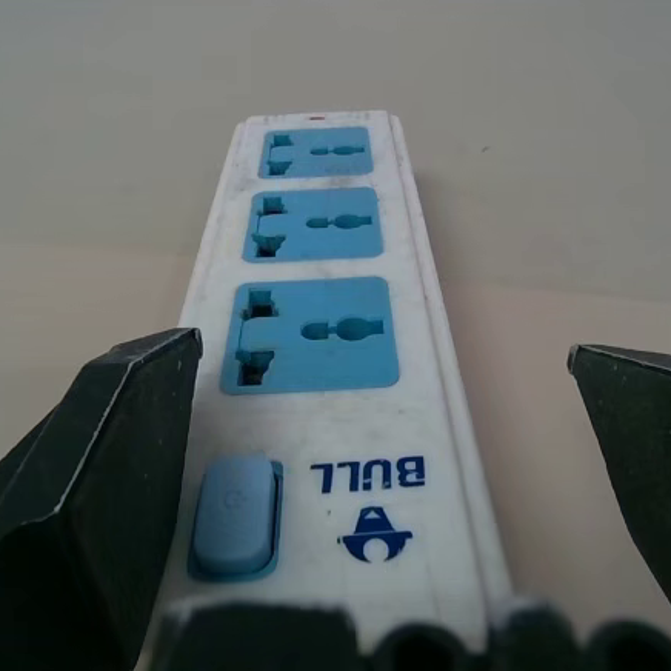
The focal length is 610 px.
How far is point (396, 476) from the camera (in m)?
0.09
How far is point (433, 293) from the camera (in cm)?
12.6
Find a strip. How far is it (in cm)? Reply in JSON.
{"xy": [450, 393], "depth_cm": 10.5}
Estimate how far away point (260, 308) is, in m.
0.13
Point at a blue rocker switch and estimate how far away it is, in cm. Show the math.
Pixel: (236, 514)
Endpoints: (230, 579), (244, 456)
Apparent span = √((244 - 230)² + (579 - 456)²) = 124 px
Real span ≈ 1.8 cm
Distance = focal length × real span / apparent span = 610 × 1.8 / 124 = 8.9 cm
